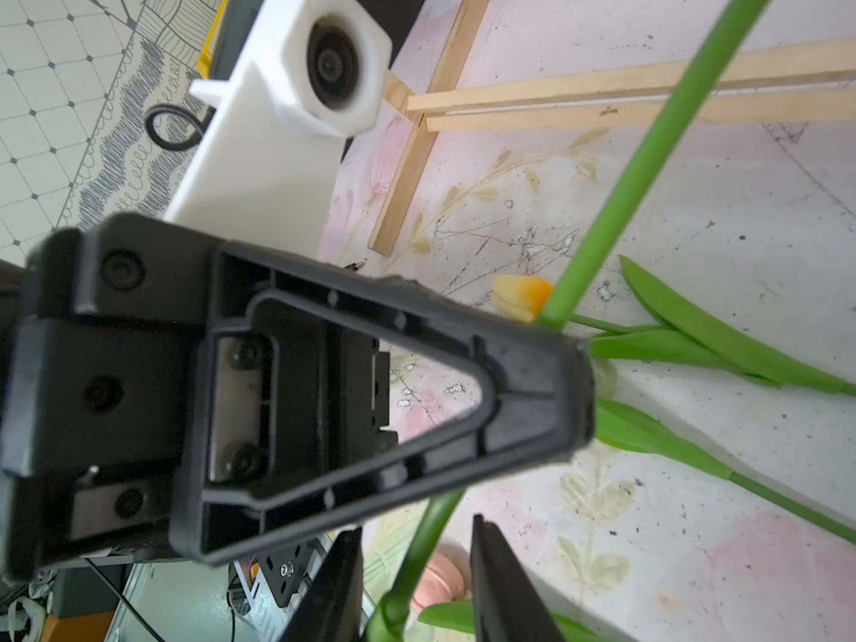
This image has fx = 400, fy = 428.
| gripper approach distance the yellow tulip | 18 cm |
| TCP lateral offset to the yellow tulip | Right: 7 cm |
